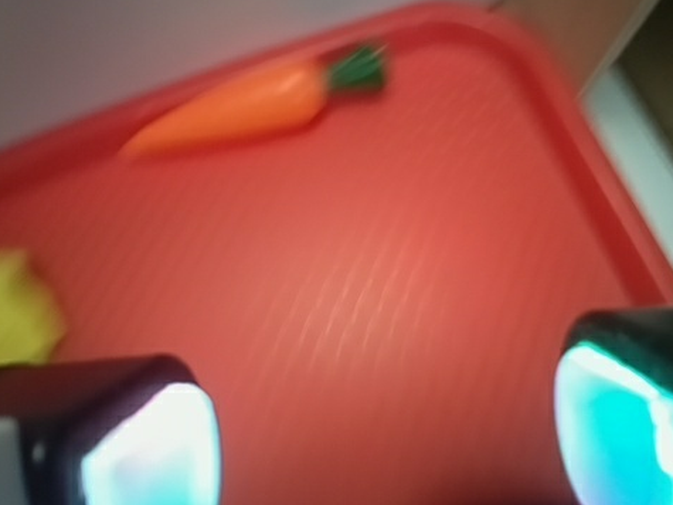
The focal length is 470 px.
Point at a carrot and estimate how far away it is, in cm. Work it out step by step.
Location: (265, 101)
Opposite edges: (148, 124), (383, 76)
Apparent size = sqrt((383 - 148)^2 + (124 - 76)^2) = 240 px
Physical size ≈ 10.3 cm
Distance from the camera = focal length * physical size / apparent size = 470 * 10.3 / 240 = 20.2 cm
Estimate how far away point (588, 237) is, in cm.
19.3
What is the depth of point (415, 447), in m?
0.17
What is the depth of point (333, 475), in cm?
16.1
